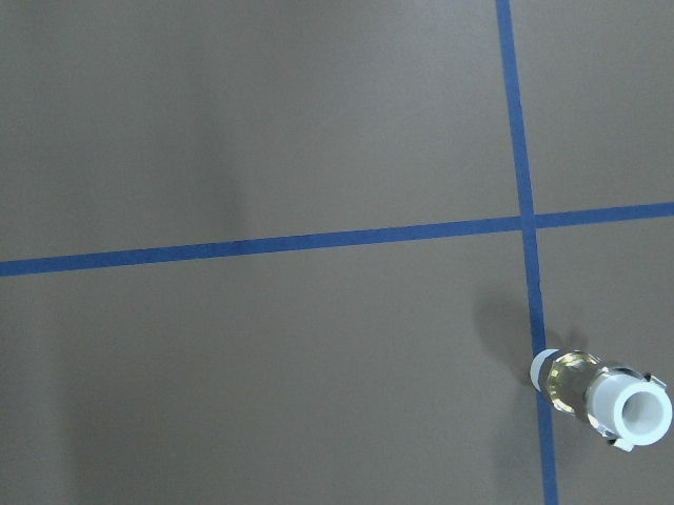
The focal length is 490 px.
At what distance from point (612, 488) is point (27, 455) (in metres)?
0.41

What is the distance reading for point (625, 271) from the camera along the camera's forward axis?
1.148 ft

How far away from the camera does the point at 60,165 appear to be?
1.098 ft

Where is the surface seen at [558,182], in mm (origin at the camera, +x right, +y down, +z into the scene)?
(158, -51, 348)

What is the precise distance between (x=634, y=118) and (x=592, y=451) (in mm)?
241

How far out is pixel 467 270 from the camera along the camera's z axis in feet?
1.13

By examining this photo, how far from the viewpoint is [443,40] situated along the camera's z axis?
1.132 ft

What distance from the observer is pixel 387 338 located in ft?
1.12

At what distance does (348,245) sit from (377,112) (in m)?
0.10

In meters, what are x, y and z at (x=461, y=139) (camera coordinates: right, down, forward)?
(0.088, -0.081, 0.345)

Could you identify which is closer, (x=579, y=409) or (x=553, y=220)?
(x=579, y=409)

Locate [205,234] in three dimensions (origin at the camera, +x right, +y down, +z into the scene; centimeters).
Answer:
(-9.1, -1.4, 33.8)

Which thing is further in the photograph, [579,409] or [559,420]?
[559,420]

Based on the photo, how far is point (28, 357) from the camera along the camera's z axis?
333 mm

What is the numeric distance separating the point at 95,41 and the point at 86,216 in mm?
121

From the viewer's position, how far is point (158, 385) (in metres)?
0.34

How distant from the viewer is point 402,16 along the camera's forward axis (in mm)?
344

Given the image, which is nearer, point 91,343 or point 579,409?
point 579,409

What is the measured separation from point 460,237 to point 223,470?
0.761ft

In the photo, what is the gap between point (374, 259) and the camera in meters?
0.34

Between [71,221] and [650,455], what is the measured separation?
0.44 metres
